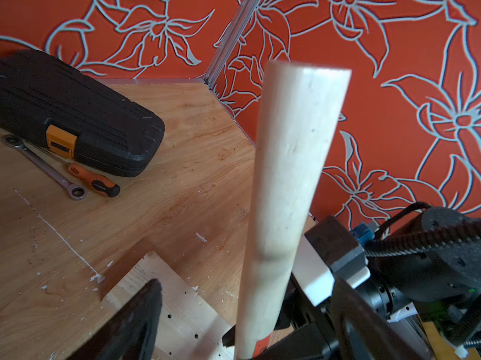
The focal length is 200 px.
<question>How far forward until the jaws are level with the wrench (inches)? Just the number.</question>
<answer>9.6</answer>
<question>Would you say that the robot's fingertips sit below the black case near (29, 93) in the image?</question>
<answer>yes</answer>
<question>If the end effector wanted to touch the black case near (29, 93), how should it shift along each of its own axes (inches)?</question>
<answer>left: 12.9, up: 2.1, forward: 10.3</answer>
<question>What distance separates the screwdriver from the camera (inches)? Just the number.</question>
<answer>13.4</answer>
